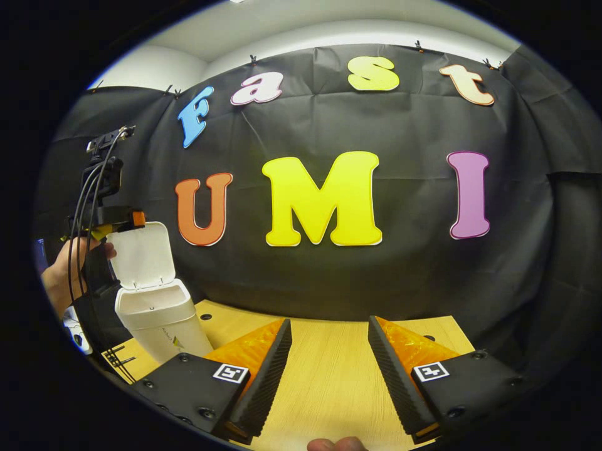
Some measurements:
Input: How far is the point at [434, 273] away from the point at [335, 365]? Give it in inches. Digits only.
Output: 18.1
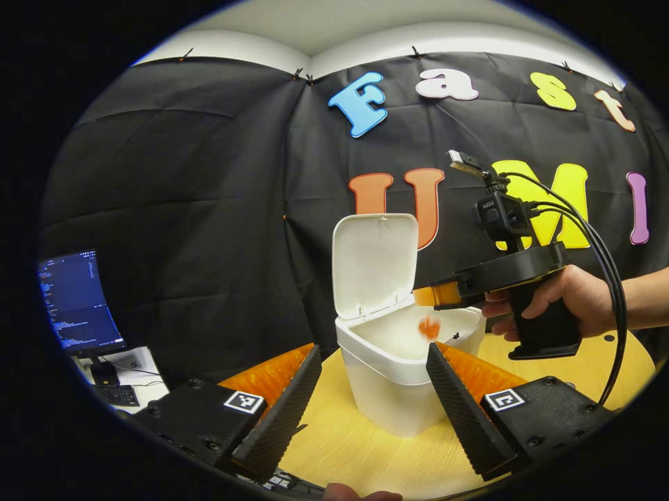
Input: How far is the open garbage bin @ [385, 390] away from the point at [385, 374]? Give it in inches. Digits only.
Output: 2.0
